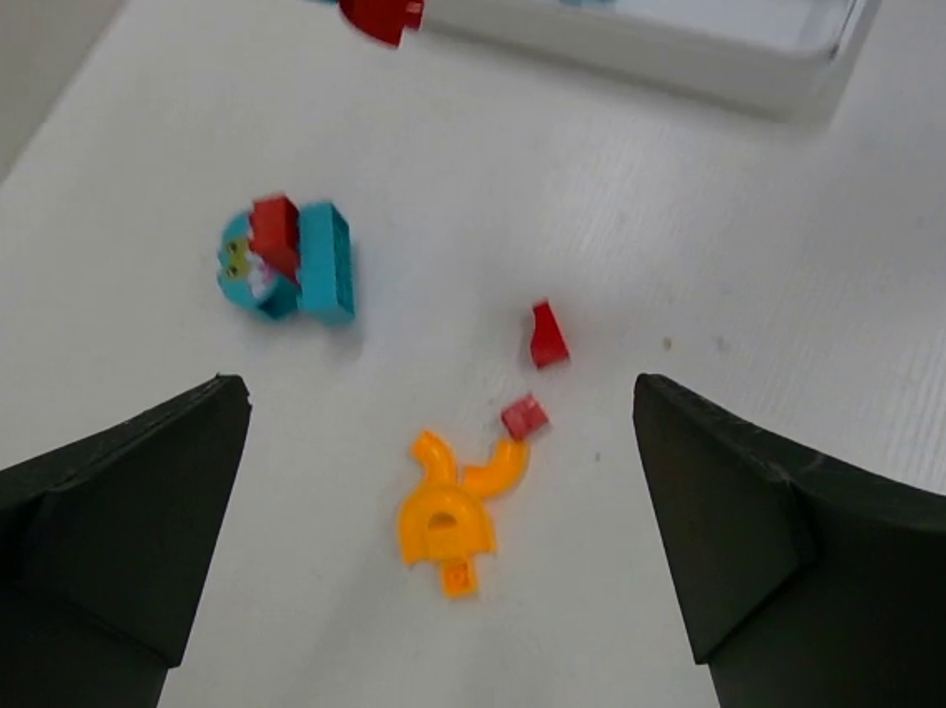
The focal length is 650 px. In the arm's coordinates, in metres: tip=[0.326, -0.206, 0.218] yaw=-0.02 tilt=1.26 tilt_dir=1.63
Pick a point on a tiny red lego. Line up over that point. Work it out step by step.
Tiny red lego: pixel (546, 346)
Going straight down, the gripper lands at: (542, 484)
Offset right in the picture ≈ 0.008 m
Offset up in the picture ≈ 0.070 m
Picture right, in the arm's axes = (cos(yaw), sin(yaw)) = (cos(-0.02), sin(-0.02)) = (1.000, -0.020)
Picture up, in the arm's axes = (-sin(yaw), cos(yaw)) = (0.020, 1.000)
Move = offset right × picture right + offset up × picture up = 0.008 × (1.000, -0.020) + 0.070 × (0.020, 1.000) = (0.009, 0.070) m
New position = tip + move = (0.326, -0.206) + (0.009, 0.070) = (0.335, -0.136) m
Distance to move = √(0.009² + 0.070²) = 0.071 m
Lined up already (within 0.02 m)? 0.071 ≥ 0.02, so no
